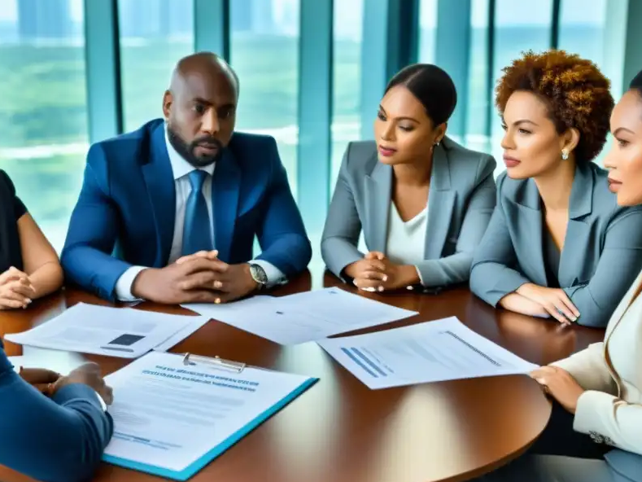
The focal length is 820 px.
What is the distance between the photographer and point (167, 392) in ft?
5.10

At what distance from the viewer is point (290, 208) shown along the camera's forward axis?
283cm

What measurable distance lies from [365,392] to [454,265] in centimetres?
97

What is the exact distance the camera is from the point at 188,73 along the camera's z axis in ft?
8.58

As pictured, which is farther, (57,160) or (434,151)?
(57,160)

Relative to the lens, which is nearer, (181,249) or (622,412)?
(622,412)

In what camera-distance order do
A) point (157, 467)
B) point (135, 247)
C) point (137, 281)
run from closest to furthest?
point (157, 467) → point (137, 281) → point (135, 247)

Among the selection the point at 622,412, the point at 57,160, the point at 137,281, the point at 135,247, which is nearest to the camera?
the point at 622,412

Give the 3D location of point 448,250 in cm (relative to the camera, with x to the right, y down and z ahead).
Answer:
(42, 3, 272)

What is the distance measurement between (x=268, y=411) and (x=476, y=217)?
4.55 ft

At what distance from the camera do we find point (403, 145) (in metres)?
2.66

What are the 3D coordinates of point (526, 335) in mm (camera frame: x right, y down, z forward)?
(507, 233, 2048)

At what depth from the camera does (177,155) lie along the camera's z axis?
268cm

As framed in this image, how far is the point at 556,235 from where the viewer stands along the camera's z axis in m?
2.38

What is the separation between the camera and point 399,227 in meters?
2.78

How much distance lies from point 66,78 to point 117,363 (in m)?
1.98

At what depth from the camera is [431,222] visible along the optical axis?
2.70 meters

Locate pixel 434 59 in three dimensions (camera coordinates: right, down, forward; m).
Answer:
(0.66, -1.06, 4.85)

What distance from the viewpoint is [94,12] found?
335cm

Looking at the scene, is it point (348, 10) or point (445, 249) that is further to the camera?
point (348, 10)

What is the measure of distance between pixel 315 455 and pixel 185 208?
1.46 metres

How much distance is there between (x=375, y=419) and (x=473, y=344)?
0.52 meters

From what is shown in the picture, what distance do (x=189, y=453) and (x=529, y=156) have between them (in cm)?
139
